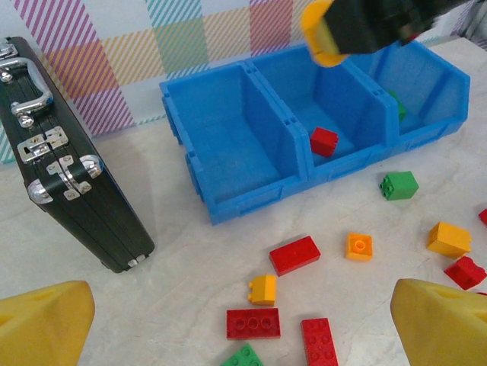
Operator: Is it accurate to tell a viewer of this photo that the red lego at x=300, y=253 sits on the left side of the green brick at x=398, y=186?
Robot: yes
Operator: Treating the image as a 2D array with row 0 at the bottom, is the red lego at x=300, y=253 in a higher-numbered row than the green brick at x=398, y=186?
Robot: no
Operator: For an observer opposite the camera and looking at it, does the green brick at x=398, y=186 appear to the right of the red lego at x=300, y=253?
Robot: no
